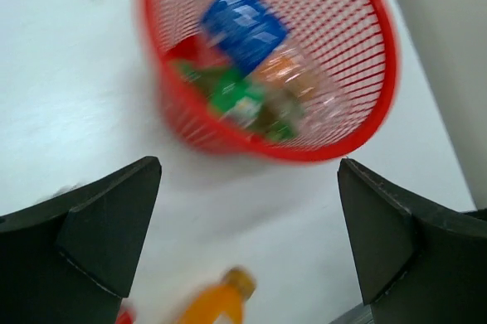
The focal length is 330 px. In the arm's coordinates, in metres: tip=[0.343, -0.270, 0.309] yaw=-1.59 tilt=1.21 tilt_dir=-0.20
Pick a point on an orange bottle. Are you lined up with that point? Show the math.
Orange bottle: at (218, 305)
Going straight down, the gripper lands at: (151, 201)
Gap right in the image ~ 0.073 m
Gap up in the image ~ -0.114 m
Image right, in the arm's axes = (cos(yaw), sin(yaw)) = (cos(-1.59), sin(-1.59)) = (-0.019, -1.000)
Image up, in the arm's axes = (-sin(yaw), cos(yaw)) = (1.000, -0.019)
Move = gap right * image right + gap up * image up = 0.073 * (-0.019, -1.000) + (-0.114) * (1.000, -0.019) = (-0.115, -0.071) m
New position = tip + move = (0.343, -0.270) + (-0.115, -0.071) = (0.228, -0.341) m
Distance to move = sqrt((-0.115)**2 + (-0.071)**2) = 0.135 m
Lined up (within 0.02 m)? 0.135 >= 0.02, so no
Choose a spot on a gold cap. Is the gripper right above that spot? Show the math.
Gold cap: at (238, 278)
Going straight down, the gripper lands at: (151, 201)
Gap right in the image ~ 0.105 m
Gap up in the image ~ -0.090 m
Image right, in the arm's axes = (cos(yaw), sin(yaw)) = (cos(-1.59), sin(-1.59)) = (-0.019, -1.000)
Image up, in the arm's axes = (-sin(yaw), cos(yaw)) = (1.000, -0.019)
Move = gap right * image right + gap up * image up = 0.105 * (-0.019, -1.000) + (-0.090) * (1.000, -0.019) = (-0.092, -0.103) m
New position = tip + move = (0.343, -0.270) + (-0.092, -0.103) = (0.251, -0.373) m
Distance to move = sqrt((-0.092)**2 + (-0.103)**2) = 0.138 m
Lined up (within 0.02 m)? 0.138 >= 0.02, so no
